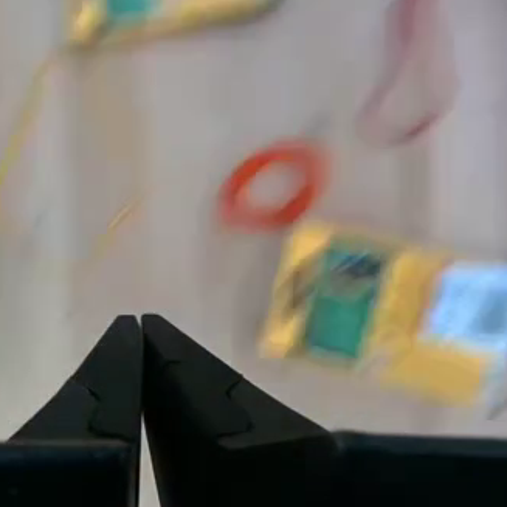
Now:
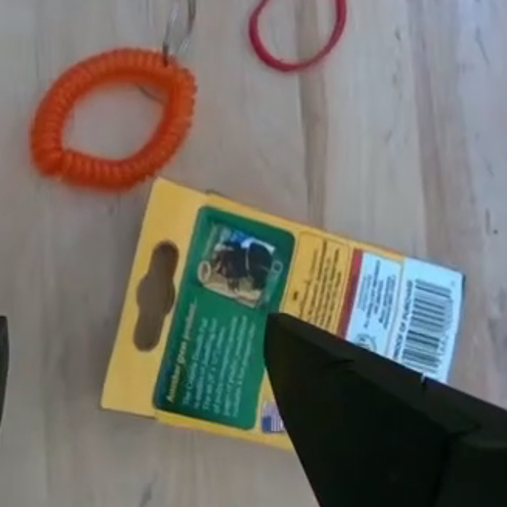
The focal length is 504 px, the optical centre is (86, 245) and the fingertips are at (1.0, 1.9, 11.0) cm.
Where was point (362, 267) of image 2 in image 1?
[442, 277]
